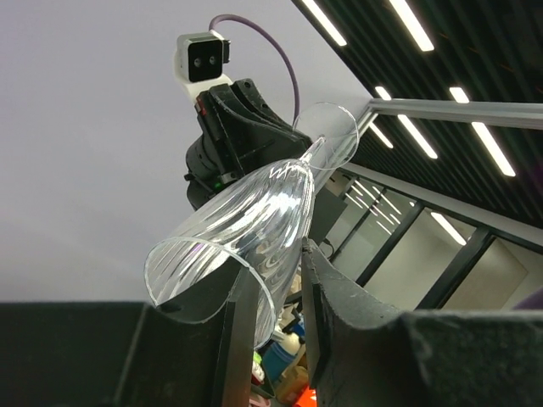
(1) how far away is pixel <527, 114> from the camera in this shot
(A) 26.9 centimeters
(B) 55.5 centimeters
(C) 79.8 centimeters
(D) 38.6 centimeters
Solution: B
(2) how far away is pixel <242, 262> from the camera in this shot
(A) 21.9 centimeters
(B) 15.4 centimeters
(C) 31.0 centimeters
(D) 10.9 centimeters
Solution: D
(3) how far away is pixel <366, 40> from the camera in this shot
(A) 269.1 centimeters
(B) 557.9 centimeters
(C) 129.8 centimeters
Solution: A
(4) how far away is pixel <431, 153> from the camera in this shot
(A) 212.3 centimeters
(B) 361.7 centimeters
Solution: B
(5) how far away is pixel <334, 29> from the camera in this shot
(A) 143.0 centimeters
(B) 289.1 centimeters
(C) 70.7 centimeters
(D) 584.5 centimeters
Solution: B
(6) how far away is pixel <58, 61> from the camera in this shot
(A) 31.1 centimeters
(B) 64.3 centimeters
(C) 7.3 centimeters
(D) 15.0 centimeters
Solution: B
